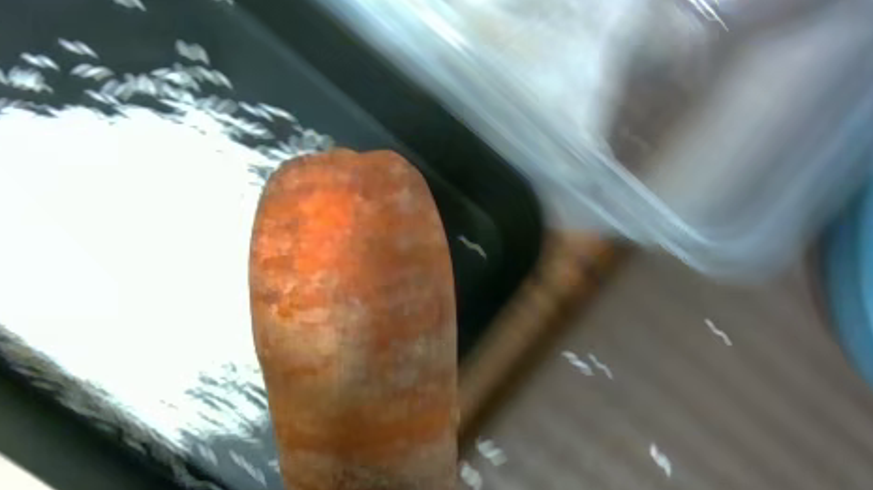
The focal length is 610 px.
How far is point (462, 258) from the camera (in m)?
0.256
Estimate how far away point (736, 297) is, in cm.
27.1
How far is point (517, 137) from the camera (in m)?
0.198
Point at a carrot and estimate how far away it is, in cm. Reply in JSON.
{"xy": [352, 282], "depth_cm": 7.1}
